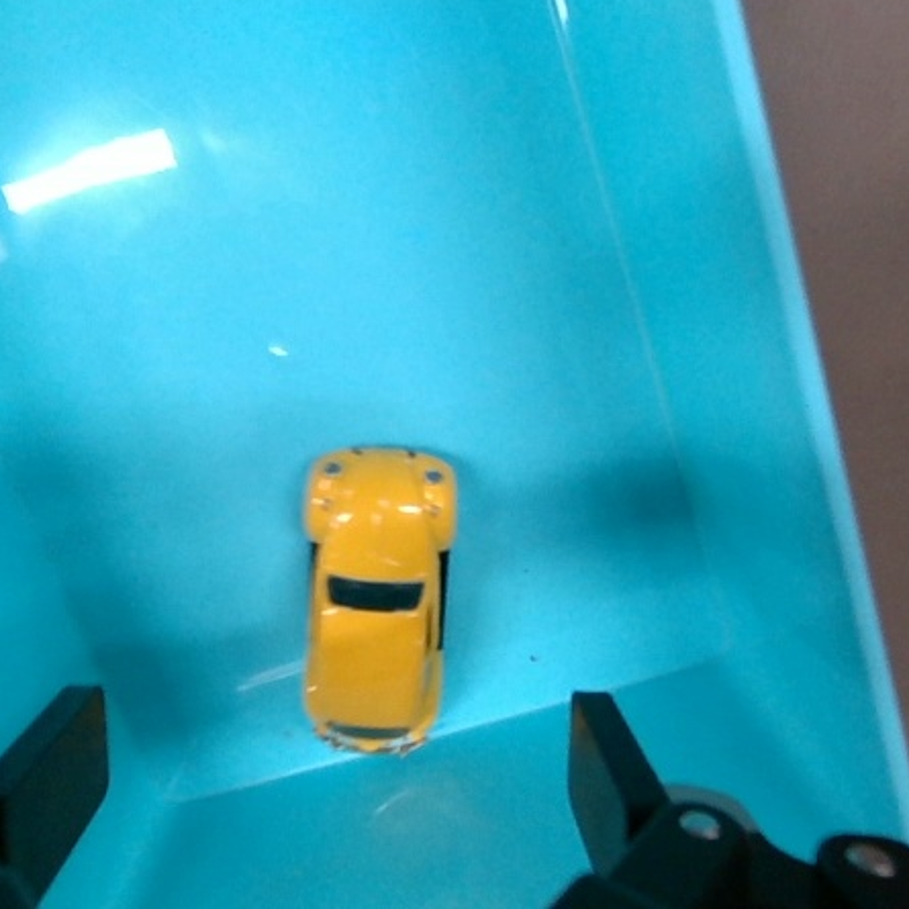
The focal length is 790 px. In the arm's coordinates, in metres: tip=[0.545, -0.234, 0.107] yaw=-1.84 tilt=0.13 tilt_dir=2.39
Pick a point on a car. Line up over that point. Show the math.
Car: at (380, 505)
Where the gripper would land: (374, 562)
Error right in the picture ≈ 0.002 m
Error up in the picture ≈ 0.015 m
Picture right, in the arm's axes = (cos(yaw), sin(yaw)) = (cos(-1.84), sin(-1.84)) = (-0.266, -0.964)
Picture up, in the arm's axes = (-sin(yaw), cos(yaw)) = (0.964, -0.266)
Move = error right × picture right + error up × picture up = 0.002 × (-0.266, -0.964) + 0.015 × (0.964, -0.266) = (0.014, -0.006) m
Target = tip + move = (0.545, -0.234) + (0.014, -0.006) = (0.559, -0.240) m
Length of the move = √(0.014² + (-0.006)²) = 0.015 m
Lined up before the move (within 0.02 m)? 0.015 < 0.02, so yes
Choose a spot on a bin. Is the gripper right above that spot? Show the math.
Bin: at (127, 223)
Where the gripper would land: (374, 562)
Error right in the picture ≈ -0.077 m
Error up in the picture ≈ 0.100 m
Picture right, in the arm's axes = (cos(yaw), sin(yaw)) = (cos(-1.84), sin(-1.84)) = (-0.266, -0.964)
Picture up, in the arm's axes = (-sin(yaw), cos(yaw)) = (0.964, -0.266)
Move = error right × picture right + error up × picture up = -0.077 × (-0.266, -0.964) + 0.100 × (0.964, -0.266) = (0.117, 0.048) m
Target = tip + move = (0.545, -0.234) + (0.117, 0.048) = (0.662, -0.186) m
Length of the move = √(0.117² + 0.048²) = 0.126 m
Lined up (within 0.02 m)? 0.126 ≥ 0.02, so no
